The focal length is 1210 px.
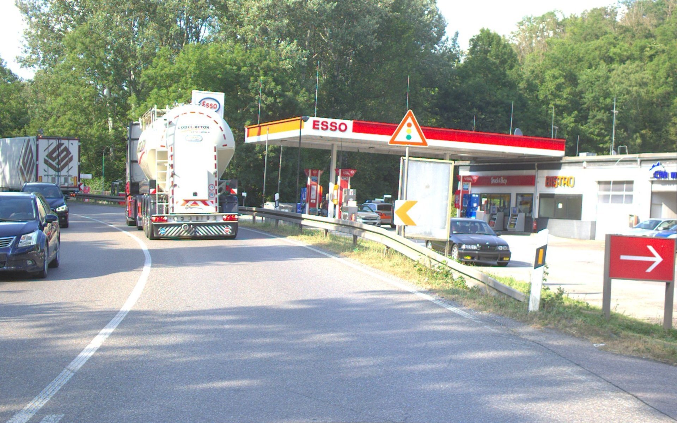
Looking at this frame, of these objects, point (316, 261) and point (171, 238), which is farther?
point (171, 238)

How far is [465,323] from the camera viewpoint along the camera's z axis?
45.0 feet

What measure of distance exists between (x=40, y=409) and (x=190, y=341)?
147 inches

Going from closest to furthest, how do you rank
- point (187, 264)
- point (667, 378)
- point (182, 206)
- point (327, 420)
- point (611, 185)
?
point (327, 420)
point (667, 378)
point (187, 264)
point (182, 206)
point (611, 185)

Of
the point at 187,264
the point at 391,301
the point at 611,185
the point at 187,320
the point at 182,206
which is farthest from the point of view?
the point at 611,185

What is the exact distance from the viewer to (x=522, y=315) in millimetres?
14206

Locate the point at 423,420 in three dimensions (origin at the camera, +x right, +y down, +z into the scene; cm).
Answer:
(58, 142, 810)

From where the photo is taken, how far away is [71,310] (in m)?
15.3

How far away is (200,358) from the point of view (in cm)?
1090

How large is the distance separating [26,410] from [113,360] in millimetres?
2431

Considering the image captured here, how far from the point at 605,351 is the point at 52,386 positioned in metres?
5.89

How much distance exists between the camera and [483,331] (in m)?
12.9

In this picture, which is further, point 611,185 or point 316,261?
point 611,185

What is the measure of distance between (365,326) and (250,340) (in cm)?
170

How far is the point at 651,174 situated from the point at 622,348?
49.4 metres

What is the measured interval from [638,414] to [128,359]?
4.73 metres

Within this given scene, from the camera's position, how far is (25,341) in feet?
39.9

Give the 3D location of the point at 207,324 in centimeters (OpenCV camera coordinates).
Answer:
(-146, 132, 1371)

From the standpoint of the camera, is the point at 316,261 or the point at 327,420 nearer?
the point at 327,420

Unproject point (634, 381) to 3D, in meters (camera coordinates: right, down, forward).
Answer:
(2.46, 1.43, 9.96)

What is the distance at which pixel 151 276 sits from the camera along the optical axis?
2087 centimetres

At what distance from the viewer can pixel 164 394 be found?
357 inches

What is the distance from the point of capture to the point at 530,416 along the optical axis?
8.21 meters
